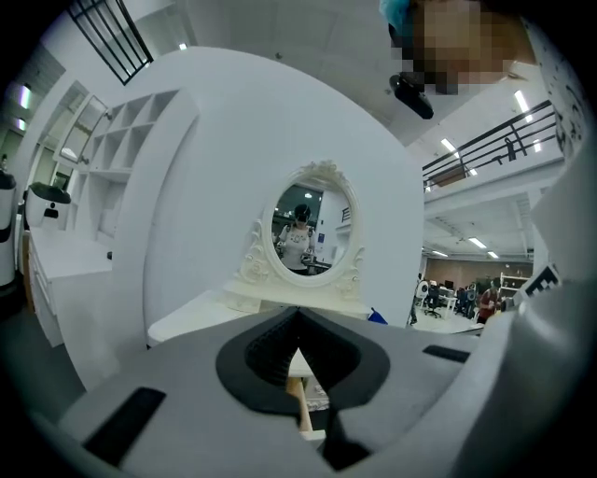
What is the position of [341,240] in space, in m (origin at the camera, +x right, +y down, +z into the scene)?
(0.255, 0.004, 0.786)

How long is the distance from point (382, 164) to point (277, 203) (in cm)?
81.2

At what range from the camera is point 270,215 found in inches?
28.21

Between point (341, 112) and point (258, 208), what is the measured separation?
0.986 metres

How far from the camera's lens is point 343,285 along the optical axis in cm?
74.0

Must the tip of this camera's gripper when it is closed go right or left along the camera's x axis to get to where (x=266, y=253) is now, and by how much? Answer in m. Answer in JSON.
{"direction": "left", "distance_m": 0.162}

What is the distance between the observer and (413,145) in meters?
3.487

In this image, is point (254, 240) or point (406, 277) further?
point (406, 277)

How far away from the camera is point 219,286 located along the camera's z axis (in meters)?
0.685

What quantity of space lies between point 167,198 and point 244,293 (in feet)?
2.485

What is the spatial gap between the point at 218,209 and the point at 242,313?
1.787ft

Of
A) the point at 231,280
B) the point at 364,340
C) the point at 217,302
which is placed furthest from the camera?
the point at 231,280

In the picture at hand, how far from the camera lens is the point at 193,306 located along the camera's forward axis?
0.466m

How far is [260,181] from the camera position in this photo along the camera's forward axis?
74.0 centimetres

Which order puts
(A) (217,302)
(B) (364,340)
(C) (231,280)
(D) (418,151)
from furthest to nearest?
(D) (418,151), (C) (231,280), (A) (217,302), (B) (364,340)

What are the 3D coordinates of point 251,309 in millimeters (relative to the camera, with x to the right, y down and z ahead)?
(-201, 307, 568)

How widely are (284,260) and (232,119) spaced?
39.39 inches

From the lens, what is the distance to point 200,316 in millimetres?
422

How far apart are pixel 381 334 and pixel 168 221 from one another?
1023mm

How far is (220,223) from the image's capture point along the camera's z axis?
2.313 ft

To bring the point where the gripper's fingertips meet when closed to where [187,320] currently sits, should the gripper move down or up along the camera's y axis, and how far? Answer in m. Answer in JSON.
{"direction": "down", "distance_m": 0.225}

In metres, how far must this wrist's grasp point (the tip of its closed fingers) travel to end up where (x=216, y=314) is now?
0.547

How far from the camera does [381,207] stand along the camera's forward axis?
32.65 inches

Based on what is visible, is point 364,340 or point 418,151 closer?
point 364,340

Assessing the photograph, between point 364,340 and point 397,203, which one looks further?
point 397,203

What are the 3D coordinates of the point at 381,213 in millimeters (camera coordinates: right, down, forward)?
(540, -170, 825)

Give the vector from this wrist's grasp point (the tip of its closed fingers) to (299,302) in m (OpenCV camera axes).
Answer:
(0.004, 0.230, 0.500)
